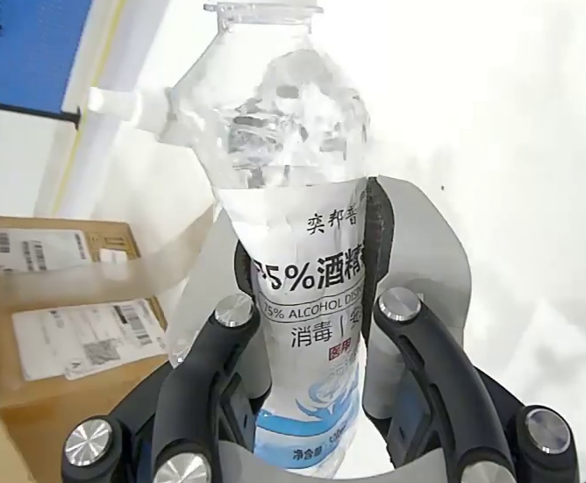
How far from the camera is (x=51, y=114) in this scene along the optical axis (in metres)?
3.139

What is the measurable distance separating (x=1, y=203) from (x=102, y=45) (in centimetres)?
164.6

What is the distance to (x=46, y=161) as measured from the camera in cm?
347.2

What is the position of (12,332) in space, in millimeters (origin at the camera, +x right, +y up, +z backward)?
(-243, -78, -395)

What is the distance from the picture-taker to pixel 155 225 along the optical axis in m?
0.533

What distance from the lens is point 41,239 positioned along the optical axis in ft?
1.642

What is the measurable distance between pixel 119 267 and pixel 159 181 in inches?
4.29

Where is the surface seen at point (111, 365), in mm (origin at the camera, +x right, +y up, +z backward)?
(-168, -113, -416)

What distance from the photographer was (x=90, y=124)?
3.075 meters

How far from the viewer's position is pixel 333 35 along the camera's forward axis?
29.7 centimetres

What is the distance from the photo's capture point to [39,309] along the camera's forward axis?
42.5cm

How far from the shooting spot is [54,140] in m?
3.355

